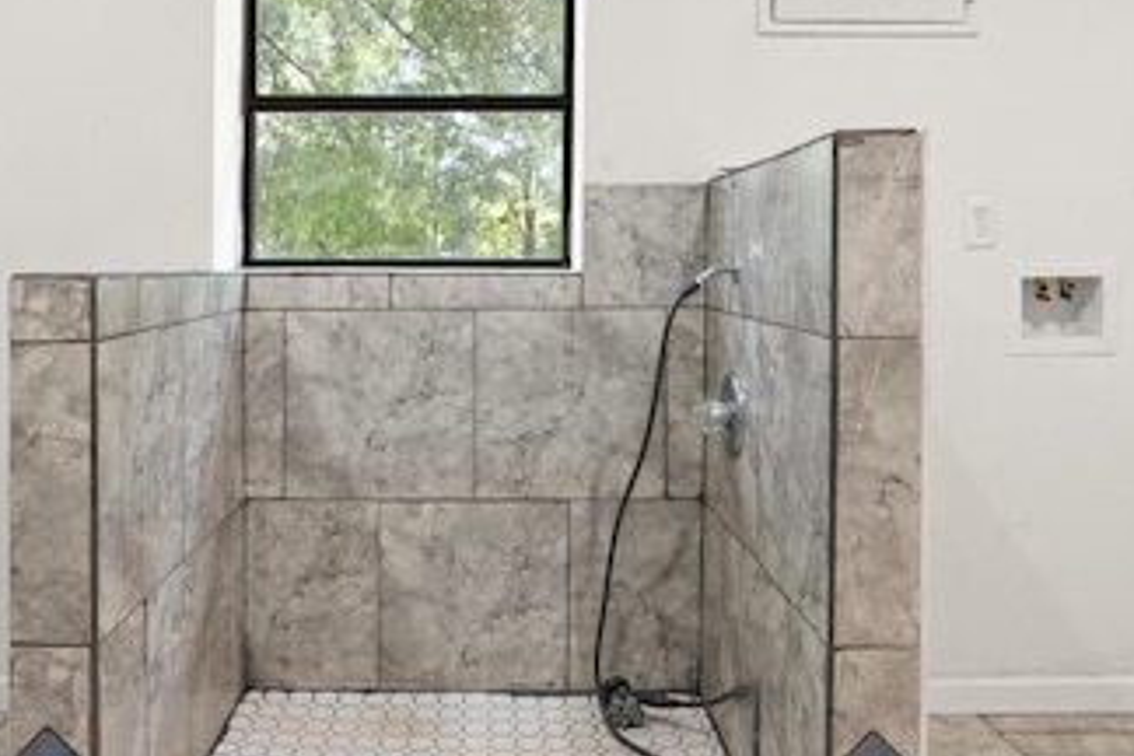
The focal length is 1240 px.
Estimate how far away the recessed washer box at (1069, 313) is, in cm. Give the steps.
Edges: (1014, 313), (1116, 313)
True size ≈ 22.9 cm
Size in the image = 1116 − 1014 = 102 px
Depth = focal length × true size / size in the image = 1240 × 22.9 / 102 = 278.4 cm
